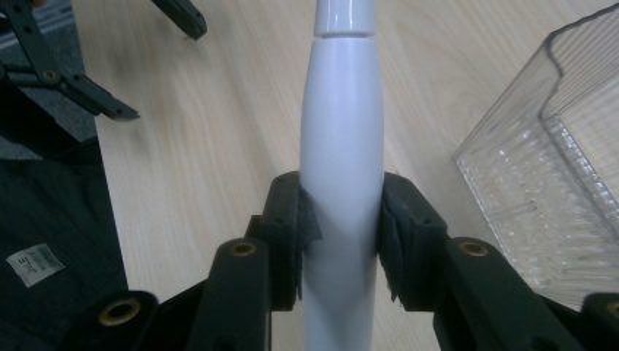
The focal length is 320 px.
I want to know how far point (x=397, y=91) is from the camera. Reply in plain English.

Approximately 9.0 inches.

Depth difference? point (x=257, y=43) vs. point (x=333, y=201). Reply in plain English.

Point (x=257, y=43) sits 6.6 inches further back.

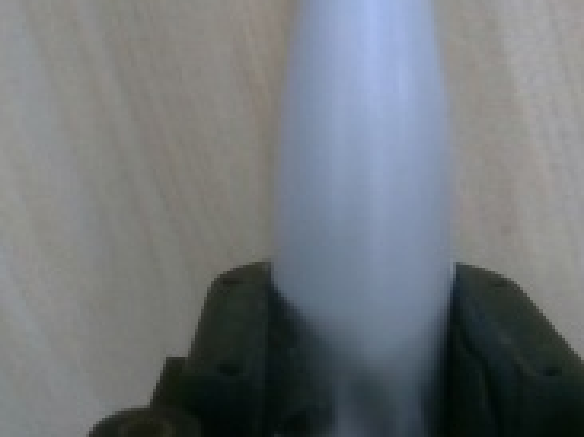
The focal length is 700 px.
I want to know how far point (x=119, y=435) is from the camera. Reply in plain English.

Approximately 2.6 inches.

